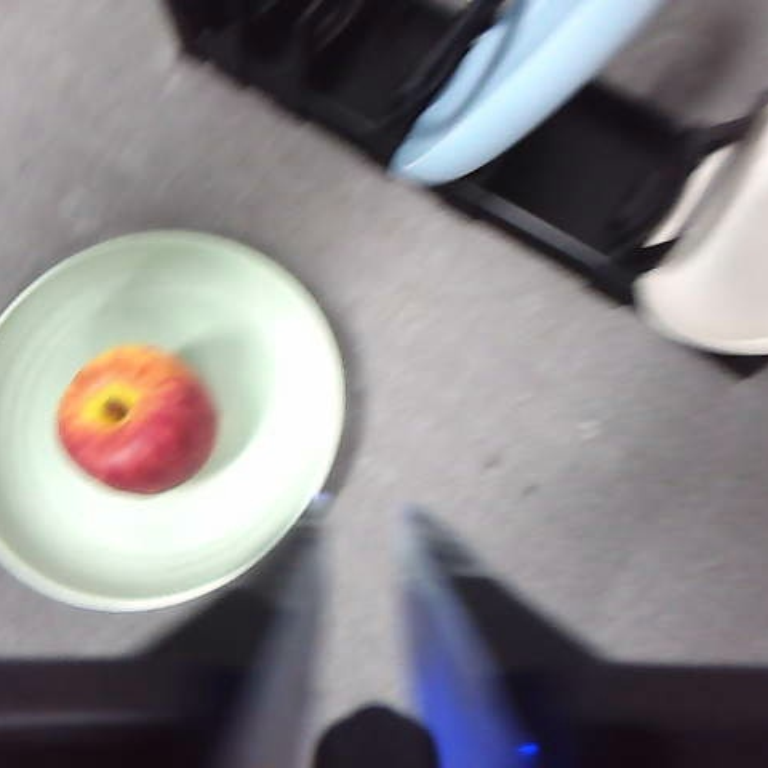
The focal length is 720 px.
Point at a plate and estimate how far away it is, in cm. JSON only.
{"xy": [264, 344], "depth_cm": 40.7}
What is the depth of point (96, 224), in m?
0.433
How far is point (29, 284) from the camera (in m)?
0.422
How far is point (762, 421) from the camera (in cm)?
38.9
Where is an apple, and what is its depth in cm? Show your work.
Position in the image: (138, 420)
Edges: (83, 367), (191, 474)
Span in the image = sqrt((191 - 83)^2 + (474 - 367)^2) = 152 px
True span: about 7.2 cm
Distance from the camera = focal length * true span / span in the image = 720 * 7.2 / 152 = 34.1 cm
